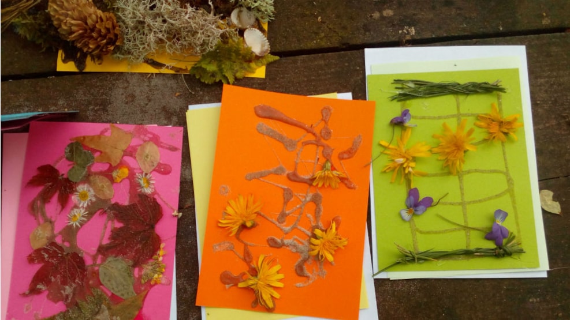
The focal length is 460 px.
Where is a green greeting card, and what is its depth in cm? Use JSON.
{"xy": [452, 174], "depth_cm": 42.9}
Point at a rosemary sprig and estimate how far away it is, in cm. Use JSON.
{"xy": [442, 255], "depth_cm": 42.4}
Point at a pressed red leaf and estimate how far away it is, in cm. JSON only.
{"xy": [134, 230], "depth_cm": 42.7}
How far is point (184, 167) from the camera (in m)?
0.44
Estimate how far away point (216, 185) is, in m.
0.43
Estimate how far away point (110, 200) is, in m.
0.43
